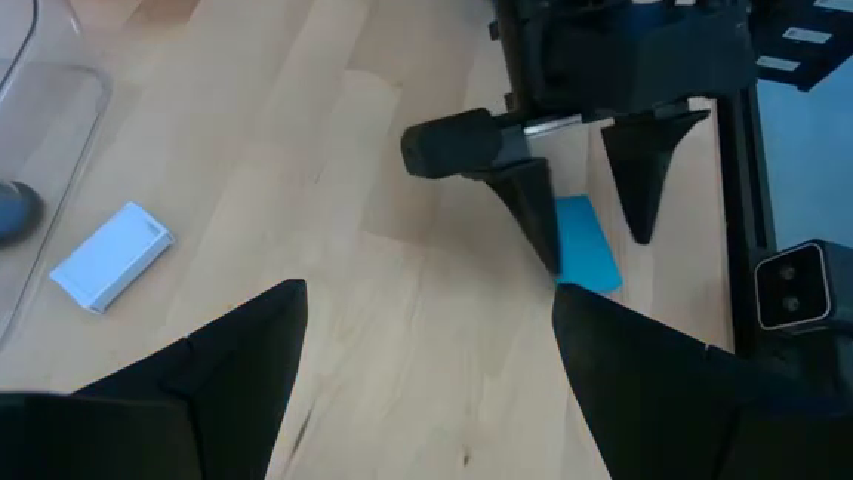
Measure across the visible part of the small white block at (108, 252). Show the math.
Physical size: about 3.7 cm
Edges: (92, 236), (133, 278)
Size in pixels = sqrt((133 - 92)^2 + (278 - 236)^2) = 59 px
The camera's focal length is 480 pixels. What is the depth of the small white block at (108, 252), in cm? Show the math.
Distance from the camera = focal length * physical size / size in pixels = 480 * 3.7 / 59 = 30.1 cm
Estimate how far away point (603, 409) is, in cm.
8.5
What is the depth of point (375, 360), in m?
0.273
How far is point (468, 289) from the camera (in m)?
0.293
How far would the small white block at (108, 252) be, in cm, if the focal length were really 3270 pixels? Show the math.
Distance from the camera = focal length * physical size / size in pixels = 3270 * 3.7 / 59 = 205.1 cm
